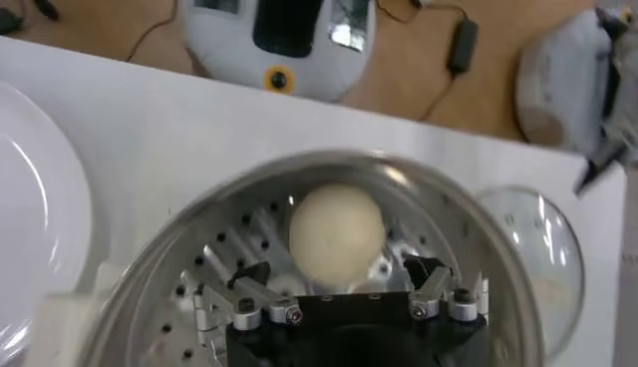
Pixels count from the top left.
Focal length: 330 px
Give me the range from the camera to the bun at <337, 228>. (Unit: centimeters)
Roughly 22.5 cm.
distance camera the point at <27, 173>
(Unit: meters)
Its depth is about 0.326 m.
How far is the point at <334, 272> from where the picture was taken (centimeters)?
I'd say 22.8 cm.
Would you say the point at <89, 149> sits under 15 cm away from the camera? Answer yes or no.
no
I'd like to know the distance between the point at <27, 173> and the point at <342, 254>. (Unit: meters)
0.332 m
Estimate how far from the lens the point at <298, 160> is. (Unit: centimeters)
19.0 cm, roughly.
